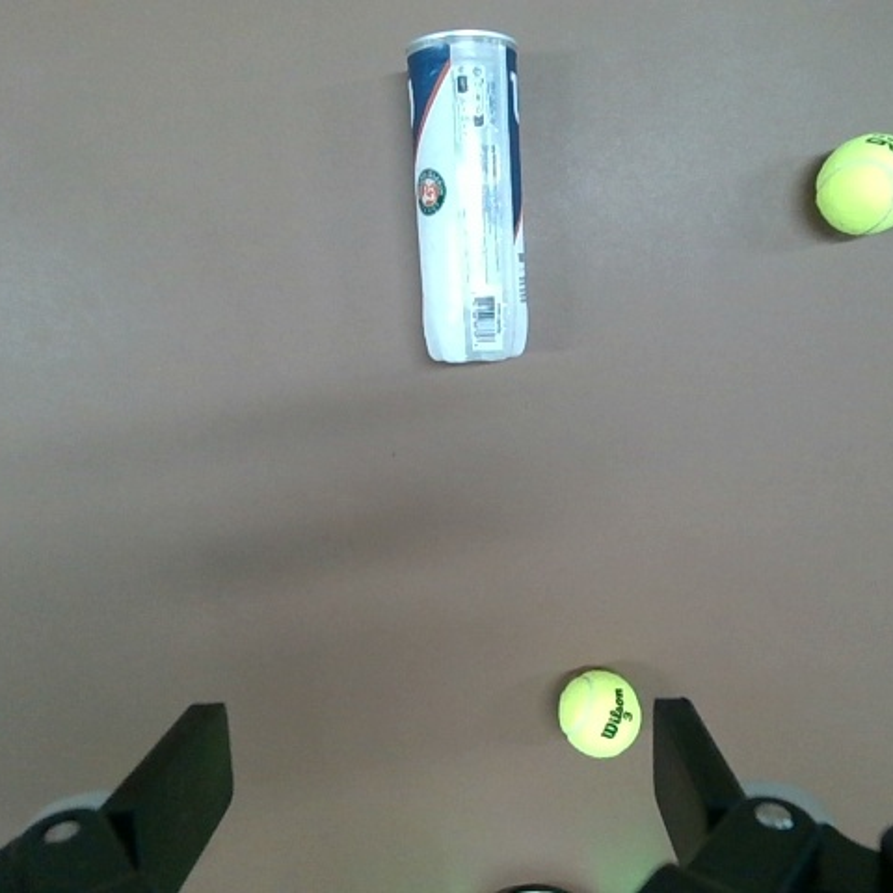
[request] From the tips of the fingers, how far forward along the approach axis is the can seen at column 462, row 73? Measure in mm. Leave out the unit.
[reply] 317
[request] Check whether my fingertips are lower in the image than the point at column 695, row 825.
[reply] no
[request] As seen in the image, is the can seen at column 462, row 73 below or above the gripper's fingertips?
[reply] above
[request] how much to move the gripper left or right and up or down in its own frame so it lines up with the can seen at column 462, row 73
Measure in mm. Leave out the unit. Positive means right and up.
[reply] -4, 261
